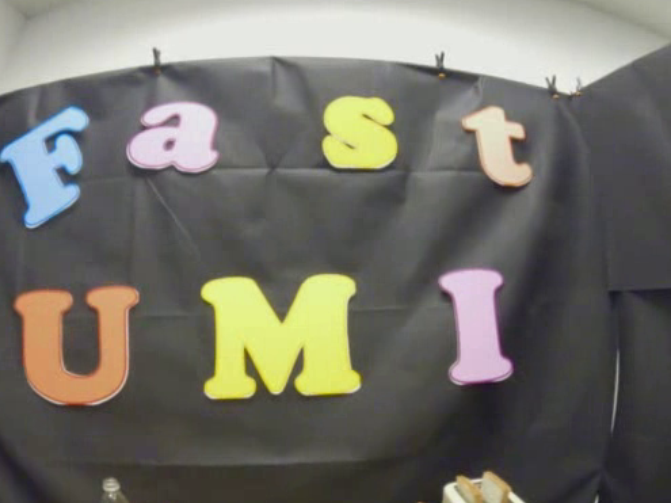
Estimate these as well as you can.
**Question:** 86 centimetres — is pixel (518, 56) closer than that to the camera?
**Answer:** no

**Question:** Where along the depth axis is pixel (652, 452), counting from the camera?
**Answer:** 80.0 centimetres

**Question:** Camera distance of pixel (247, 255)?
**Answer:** 101.1 centimetres

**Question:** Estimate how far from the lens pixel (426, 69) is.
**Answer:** 129.6 centimetres

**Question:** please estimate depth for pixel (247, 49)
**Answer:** 133.3 centimetres

